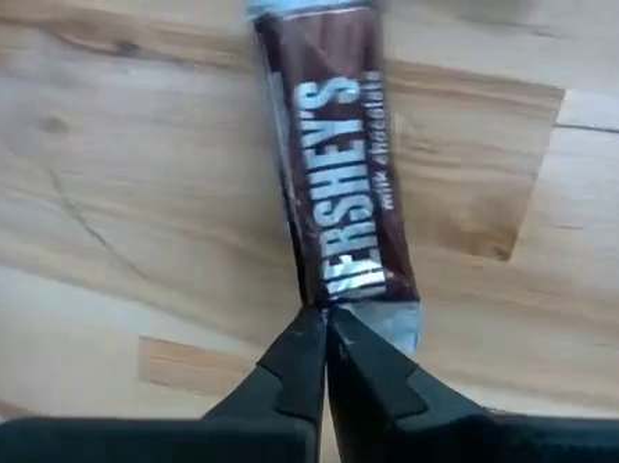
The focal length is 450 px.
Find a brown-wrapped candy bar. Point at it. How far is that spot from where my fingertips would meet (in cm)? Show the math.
Where the fingertips would meet: pixel (327, 331), depth ≈ 11.0 cm
Brown-wrapped candy bar: pixel (318, 35), depth ≈ 10.0 cm
Ahead = object depth - fingertip depth = 10.0 - 11.0 = -1.0 cm
Right of the fingertips ≈ -0.3 cm
Down from the fingertips ≈ -6.8 cm
Distance = √(ahead² + right² + down²) = √((-1.0)² + (-0.3)² + (-6.8)²) = 6.9 cm
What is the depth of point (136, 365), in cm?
14.2
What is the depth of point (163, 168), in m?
0.122
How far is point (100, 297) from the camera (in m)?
0.136
